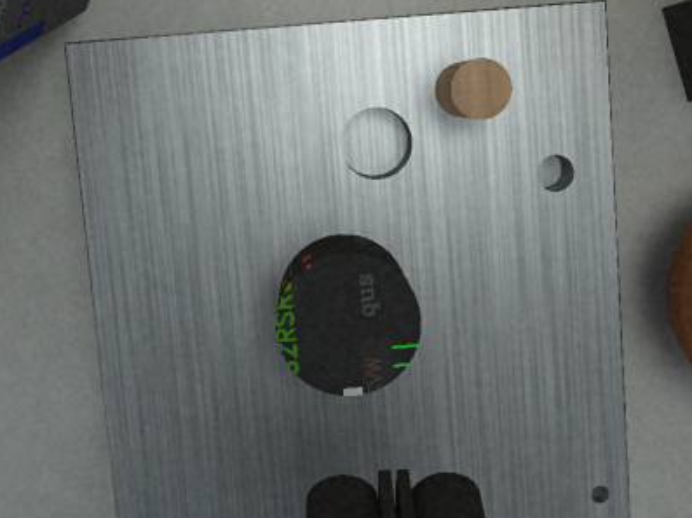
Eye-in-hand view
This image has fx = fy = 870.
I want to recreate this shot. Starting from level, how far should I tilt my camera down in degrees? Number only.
79
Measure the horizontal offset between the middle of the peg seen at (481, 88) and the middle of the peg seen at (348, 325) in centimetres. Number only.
5.5
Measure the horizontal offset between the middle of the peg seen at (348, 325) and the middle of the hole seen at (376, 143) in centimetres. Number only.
3.7
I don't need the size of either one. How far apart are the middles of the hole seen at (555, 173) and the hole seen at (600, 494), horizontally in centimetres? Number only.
7.9
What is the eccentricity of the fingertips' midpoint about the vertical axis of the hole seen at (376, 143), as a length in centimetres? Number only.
5.4
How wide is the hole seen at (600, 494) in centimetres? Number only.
0.4
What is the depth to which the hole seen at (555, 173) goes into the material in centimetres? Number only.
1.0
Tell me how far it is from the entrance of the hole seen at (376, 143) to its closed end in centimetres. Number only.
1.1
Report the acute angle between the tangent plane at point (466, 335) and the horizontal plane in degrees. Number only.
0
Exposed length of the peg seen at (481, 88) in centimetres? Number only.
2.3
